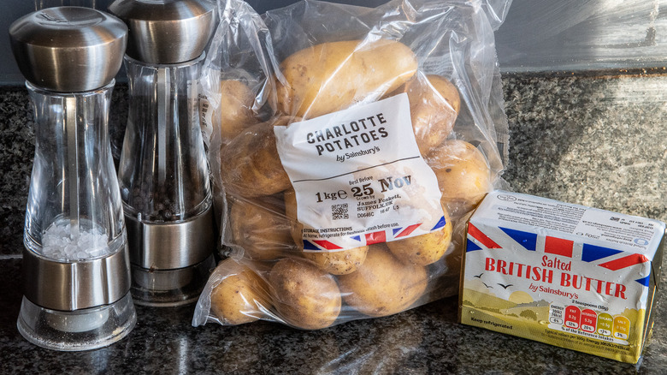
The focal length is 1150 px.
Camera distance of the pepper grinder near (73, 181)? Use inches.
About 24.7 inches.
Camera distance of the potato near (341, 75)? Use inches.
About 25.2 inches.
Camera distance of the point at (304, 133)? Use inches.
About 24.7 inches.
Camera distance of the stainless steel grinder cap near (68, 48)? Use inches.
About 22.2 inches.
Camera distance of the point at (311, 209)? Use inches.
About 25.1 inches.
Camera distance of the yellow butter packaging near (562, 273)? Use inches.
About 25.2 inches.
